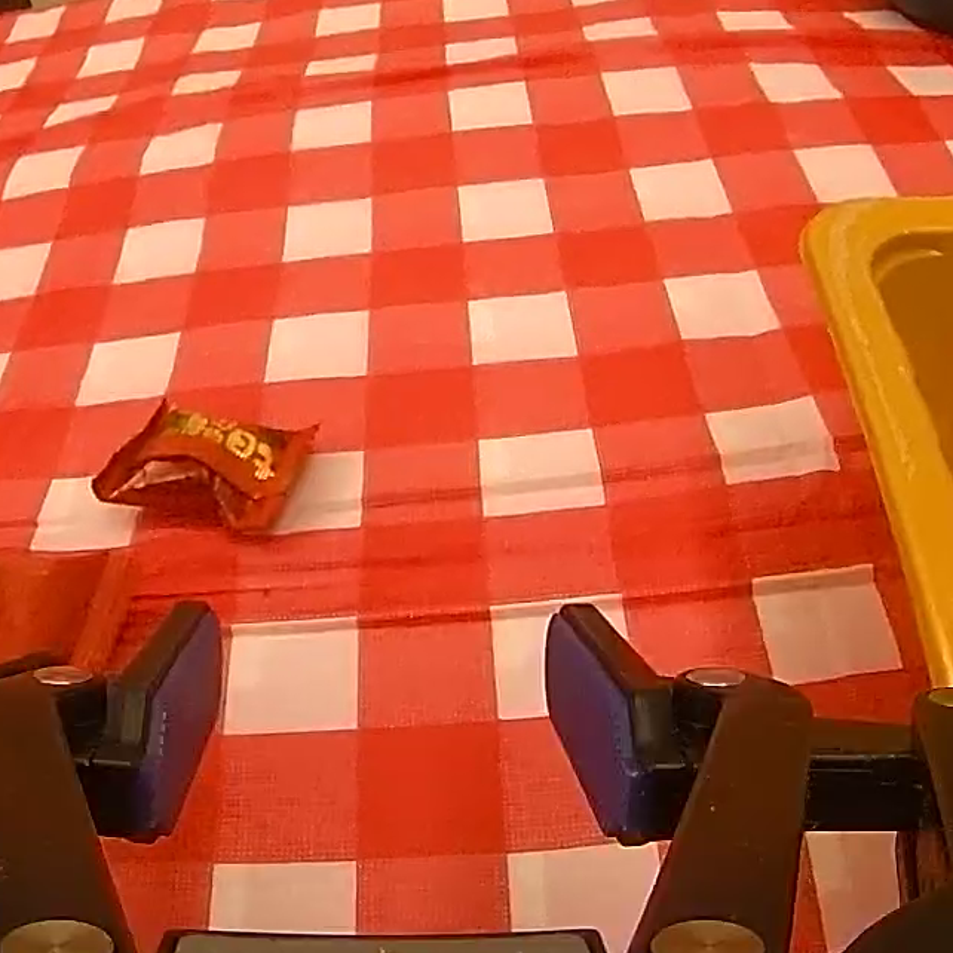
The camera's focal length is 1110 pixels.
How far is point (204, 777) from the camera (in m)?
0.208
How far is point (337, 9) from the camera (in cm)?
47.9
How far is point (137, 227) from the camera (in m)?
0.361
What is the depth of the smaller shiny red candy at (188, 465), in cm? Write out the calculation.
True span ≈ 4.3 cm
Opposite edges: (116, 452), (294, 486)
Apparent span = sqrt((294 - 116)^2 + (486 - 452)^2) = 181 px
Depth = focal length * true span / apparent span = 1110 * 4.3 / 181 = 26.4 cm
